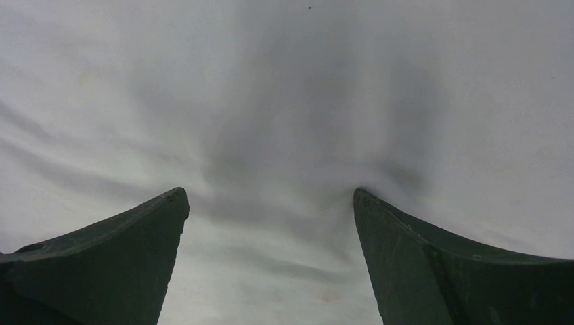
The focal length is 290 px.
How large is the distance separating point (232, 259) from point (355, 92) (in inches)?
4.79

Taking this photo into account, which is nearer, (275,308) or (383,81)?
(383,81)

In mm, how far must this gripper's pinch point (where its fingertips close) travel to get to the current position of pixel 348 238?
49

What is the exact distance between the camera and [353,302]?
0.170 metres

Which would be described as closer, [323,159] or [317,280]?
[323,159]

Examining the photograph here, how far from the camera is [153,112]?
161 mm

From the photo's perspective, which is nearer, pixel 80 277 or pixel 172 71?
pixel 80 277

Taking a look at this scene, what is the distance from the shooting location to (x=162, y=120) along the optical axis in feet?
0.529

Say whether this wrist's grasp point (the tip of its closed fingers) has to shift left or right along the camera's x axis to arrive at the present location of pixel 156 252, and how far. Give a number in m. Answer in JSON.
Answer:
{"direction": "left", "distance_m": 0.044}

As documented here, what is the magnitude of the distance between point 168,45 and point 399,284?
15.0cm

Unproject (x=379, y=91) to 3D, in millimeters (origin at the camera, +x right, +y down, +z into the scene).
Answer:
(44, -32, 134)

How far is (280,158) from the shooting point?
0.153 m

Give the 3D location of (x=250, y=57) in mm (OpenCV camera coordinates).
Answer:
(-17, -50, 142)

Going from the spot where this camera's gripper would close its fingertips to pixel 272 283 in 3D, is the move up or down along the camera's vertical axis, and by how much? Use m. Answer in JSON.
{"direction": "down", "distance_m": 0.057}

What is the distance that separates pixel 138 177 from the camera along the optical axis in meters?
0.176

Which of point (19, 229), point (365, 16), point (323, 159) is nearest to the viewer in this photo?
point (365, 16)

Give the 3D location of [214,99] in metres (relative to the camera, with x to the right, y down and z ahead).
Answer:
(-0.036, -0.032, 0.151)

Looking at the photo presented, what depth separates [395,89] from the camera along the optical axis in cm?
13.2

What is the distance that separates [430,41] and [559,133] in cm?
6.8

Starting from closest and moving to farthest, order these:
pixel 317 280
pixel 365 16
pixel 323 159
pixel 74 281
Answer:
pixel 74 281, pixel 365 16, pixel 323 159, pixel 317 280

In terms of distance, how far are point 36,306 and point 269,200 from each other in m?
0.110

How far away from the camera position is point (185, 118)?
158 millimetres

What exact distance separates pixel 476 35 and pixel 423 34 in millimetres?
21

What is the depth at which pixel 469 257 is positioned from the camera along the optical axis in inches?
2.45

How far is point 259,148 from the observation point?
154 millimetres

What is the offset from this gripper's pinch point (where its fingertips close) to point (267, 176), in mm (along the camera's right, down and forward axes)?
(-3, -10, 9)

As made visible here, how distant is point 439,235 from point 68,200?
220 mm
